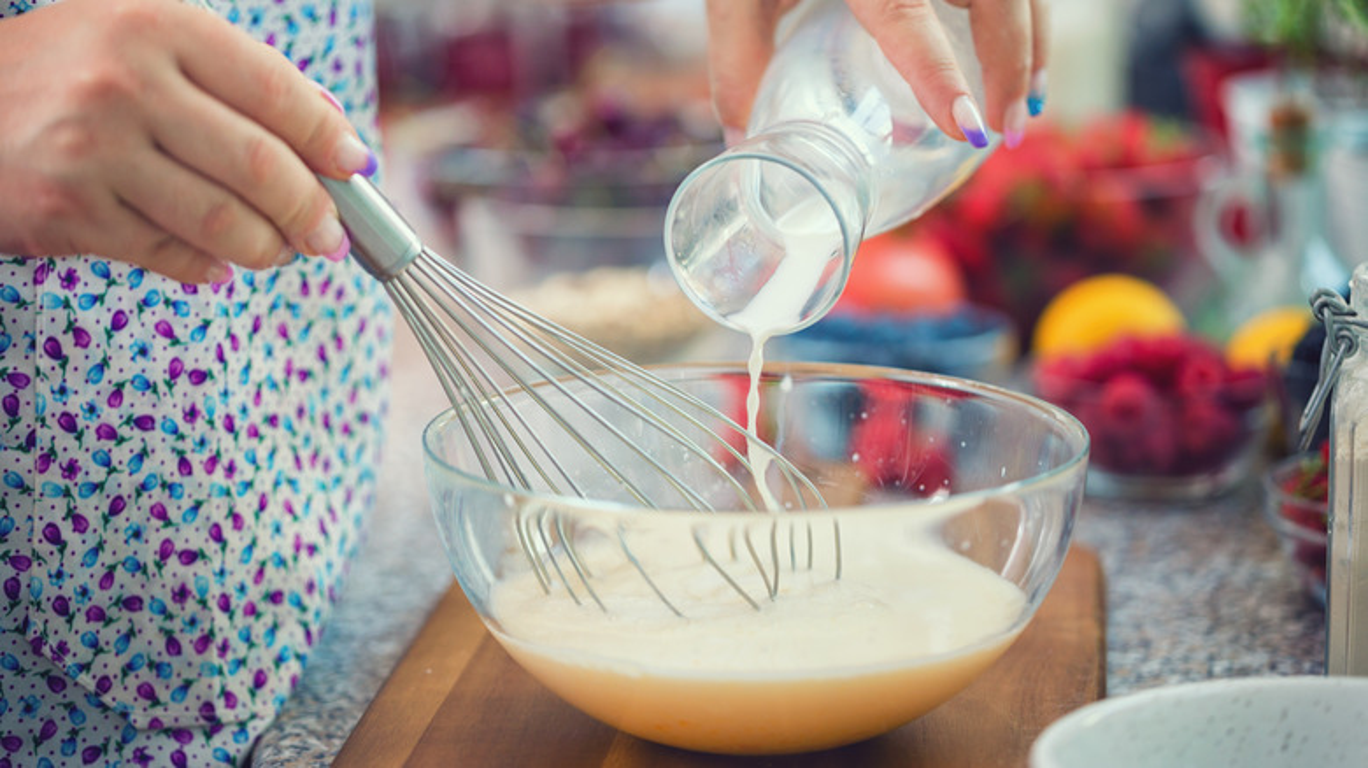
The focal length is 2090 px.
The estimated distance from the lemon at (1104,314) to the whisk wire at (577,421) is 17 in.
The estimated distance from the glass bowl at (809,574) to the spot at (791,486) is 4 in.
The estimated distance from the spot at (933,241) to the spot at (788,435) is 18 in.
The picture puts the glass bowl at (809,574) at a depth of 27 in.
